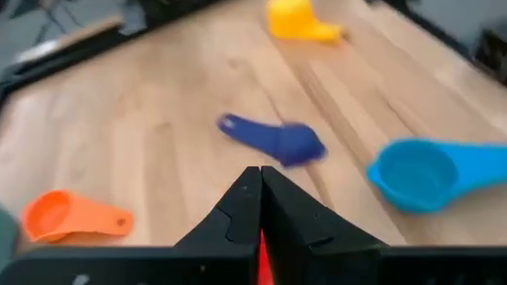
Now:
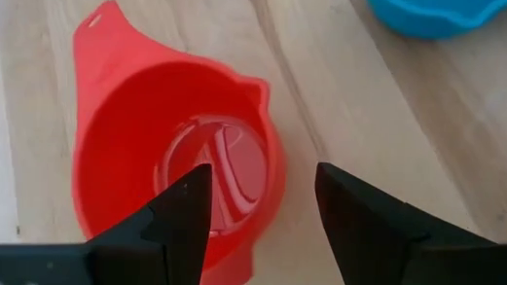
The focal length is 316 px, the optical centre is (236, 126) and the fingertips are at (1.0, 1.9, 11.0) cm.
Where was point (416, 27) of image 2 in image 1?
[405, 207]
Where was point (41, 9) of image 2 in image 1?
[177, 177]
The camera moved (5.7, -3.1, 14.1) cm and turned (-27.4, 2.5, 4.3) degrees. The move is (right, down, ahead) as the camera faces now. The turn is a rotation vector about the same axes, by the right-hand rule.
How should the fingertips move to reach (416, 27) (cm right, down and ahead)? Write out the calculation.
Same point in image 1: (405, 207)
Lens distortion: small
Without the rotation = (405, 207) rotated by (27.4, -2.5, -4.3) degrees = (388, 41)
Disparity in x = 388 - 416 = -28 px
Pixels from centre = 388 - 236 = 152 px
Depth = (focal length · move right - pixels from centre · move ahead) / disparity = (316 · 5.7 - 152 · 14.1) / (-28) = (1801.2 - 2143.2) / (-28) = -342 / (-28) = 12.2 cm
Right of the camera = (x - centre x) · depth / focal length = (416 - 236) · 12.2 / 316 = 6.9 cm
Down from the camera = (y - centre y) · depth / focal length = (27 - 126) · 12.2 / 316 = -3.8 cm
From the fingertips = (right, down, depth) - fingertips = (6.9, -3.8, 12.2) - (1.0, 1.9, 11.0) = (5.9, -5.7, 1.2) cm
Is that point where the fingertips would close? no
